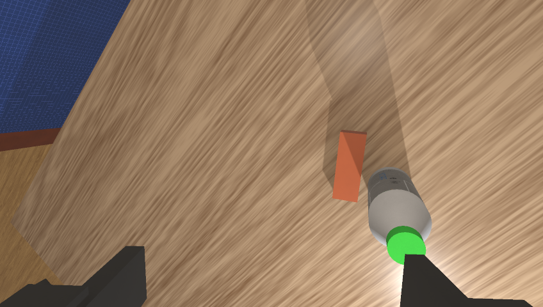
[request] Sideways adjustment for the bottle? No need to be exact.
[reply] Right: 11 cm
[request] Sideways adjustment for the block? No need to be exact.
[reply] Right: 10 cm
[request] Sideways adjustment for the point at 301,266? No need to be exact.
[reply] Right: 4 cm
[request] Sideways adjustment for the point at 296,20? No need to be exact.
[reply] Right: 3 cm
[request] Sideways adjustment for the point at 312,279? No need to be exact.
[reply] Right: 6 cm
